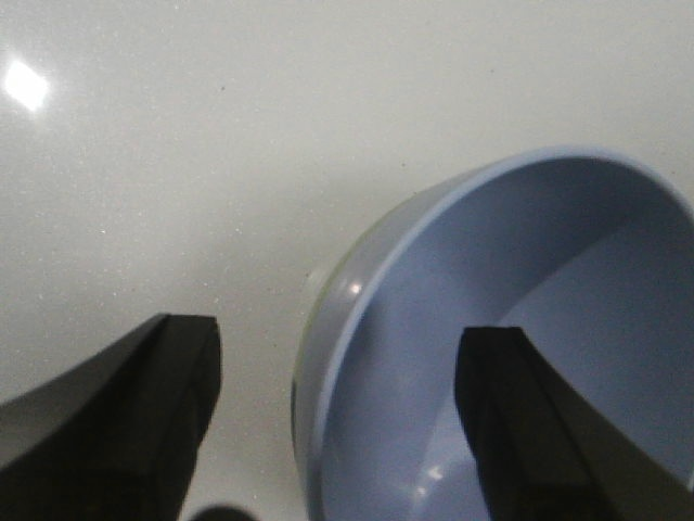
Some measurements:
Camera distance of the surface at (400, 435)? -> about 18.2 cm
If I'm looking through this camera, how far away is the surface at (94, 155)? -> about 20.2 cm
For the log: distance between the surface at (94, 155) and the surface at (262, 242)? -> about 7.0 cm
